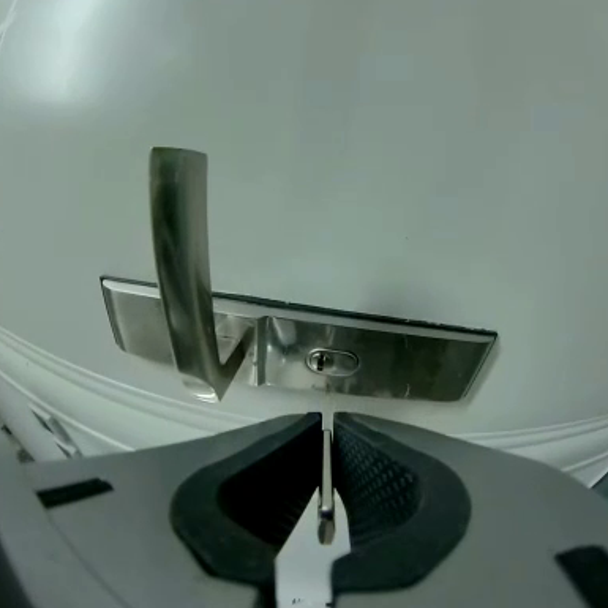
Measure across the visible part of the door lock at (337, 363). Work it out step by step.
True size: about 3.8 cm
Edges: (305, 360), (357, 365)
Size in pixels = sqrt((357 - 305)^2 + (365 - 360)^2) = 52 px
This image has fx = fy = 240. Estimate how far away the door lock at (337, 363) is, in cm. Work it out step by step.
Distance = focal length * true size / size in pixels = 240 * 3.8 / 52 = 17.5 cm
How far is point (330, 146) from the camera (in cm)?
12.2
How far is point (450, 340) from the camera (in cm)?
16.4
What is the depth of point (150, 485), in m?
0.040
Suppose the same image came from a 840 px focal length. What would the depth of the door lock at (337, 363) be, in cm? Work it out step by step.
Distance = focal length * true size / size in pixels = 840 * 3.8 / 52 = 61.4 cm
